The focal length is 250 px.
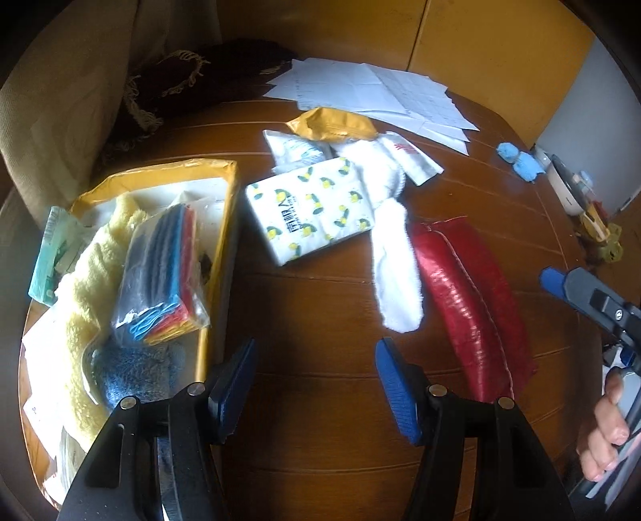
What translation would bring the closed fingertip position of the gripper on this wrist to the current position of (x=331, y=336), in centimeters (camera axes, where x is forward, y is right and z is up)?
(1.9, 1.0, -0.2)

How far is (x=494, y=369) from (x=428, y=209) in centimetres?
14.7

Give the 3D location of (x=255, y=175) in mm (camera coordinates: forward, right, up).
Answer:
(201, -53, 89)

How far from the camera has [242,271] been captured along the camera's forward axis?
0.531ft

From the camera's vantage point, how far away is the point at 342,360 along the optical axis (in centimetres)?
14.4

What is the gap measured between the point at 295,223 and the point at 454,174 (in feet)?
0.682

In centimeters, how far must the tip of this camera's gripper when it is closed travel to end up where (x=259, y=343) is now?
3.7

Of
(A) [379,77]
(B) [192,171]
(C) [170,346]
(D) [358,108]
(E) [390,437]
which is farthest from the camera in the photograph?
(A) [379,77]

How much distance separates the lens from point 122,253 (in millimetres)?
112

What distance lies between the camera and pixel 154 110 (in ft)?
0.704

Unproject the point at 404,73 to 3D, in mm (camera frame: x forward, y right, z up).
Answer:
(348, 178, 410)

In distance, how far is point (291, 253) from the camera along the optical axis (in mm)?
148

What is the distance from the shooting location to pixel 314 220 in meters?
0.149

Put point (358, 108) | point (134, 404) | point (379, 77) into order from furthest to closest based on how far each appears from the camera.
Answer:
1. point (379, 77)
2. point (358, 108)
3. point (134, 404)

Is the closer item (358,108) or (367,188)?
(367,188)

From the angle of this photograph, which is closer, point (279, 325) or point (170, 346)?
point (170, 346)

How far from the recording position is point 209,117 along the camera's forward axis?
0.801 feet

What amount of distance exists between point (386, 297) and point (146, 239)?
146 mm

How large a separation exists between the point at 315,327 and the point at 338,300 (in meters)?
0.023

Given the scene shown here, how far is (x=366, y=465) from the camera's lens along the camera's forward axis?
0.117 m

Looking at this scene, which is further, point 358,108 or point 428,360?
point 358,108

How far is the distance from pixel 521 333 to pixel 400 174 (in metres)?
0.155

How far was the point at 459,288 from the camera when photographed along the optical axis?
14.5 cm

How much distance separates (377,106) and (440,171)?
0.138 m

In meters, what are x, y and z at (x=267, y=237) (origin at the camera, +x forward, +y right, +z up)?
(0.144, -0.029, 0.023)

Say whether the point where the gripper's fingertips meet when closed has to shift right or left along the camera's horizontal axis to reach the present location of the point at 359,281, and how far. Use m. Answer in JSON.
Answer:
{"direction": "right", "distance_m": 0.029}

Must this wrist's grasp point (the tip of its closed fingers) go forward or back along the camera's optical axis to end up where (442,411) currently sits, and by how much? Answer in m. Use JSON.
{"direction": "back", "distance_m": 0.068}
